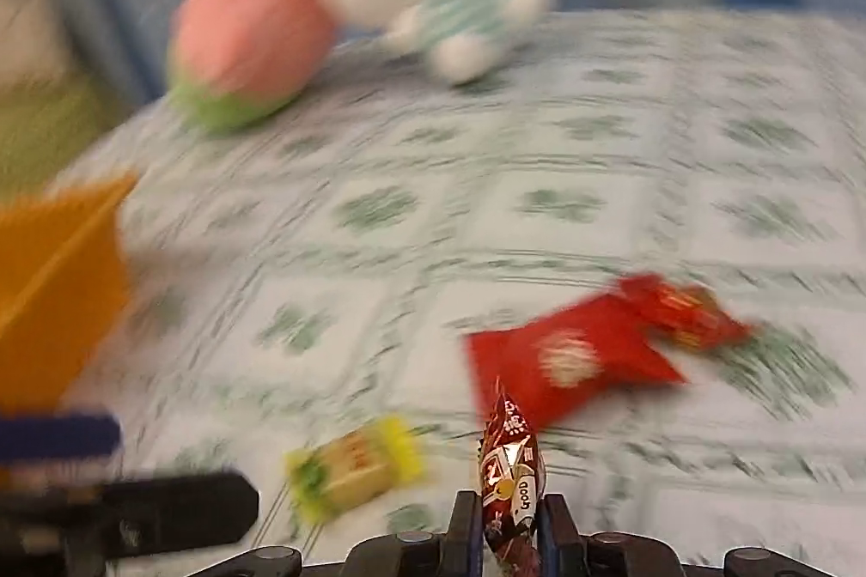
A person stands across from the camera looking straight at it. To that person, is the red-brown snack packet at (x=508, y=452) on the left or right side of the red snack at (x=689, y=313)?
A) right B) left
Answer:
A)
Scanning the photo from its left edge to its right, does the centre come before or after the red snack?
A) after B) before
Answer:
B)
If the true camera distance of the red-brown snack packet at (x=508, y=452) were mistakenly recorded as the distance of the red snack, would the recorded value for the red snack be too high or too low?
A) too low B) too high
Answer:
A)
